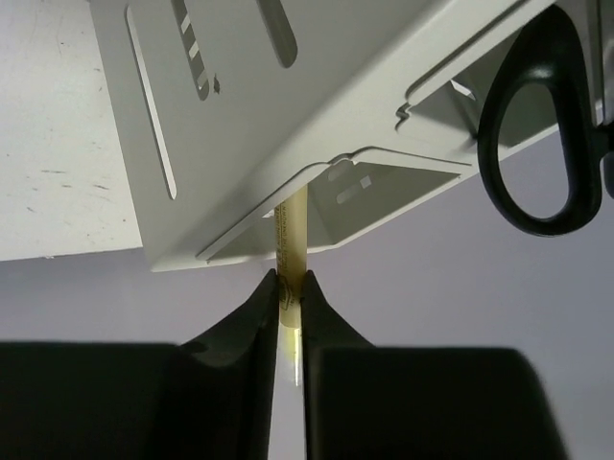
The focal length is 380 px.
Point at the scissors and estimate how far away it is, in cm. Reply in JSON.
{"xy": [490, 152], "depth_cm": 10.6}
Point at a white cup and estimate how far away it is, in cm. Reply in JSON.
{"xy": [220, 116], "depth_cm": 10.0}
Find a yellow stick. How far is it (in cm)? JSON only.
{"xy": [291, 240], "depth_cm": 12.6}
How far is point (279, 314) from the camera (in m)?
0.136
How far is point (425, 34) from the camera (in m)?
0.061
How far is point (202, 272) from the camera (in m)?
0.610
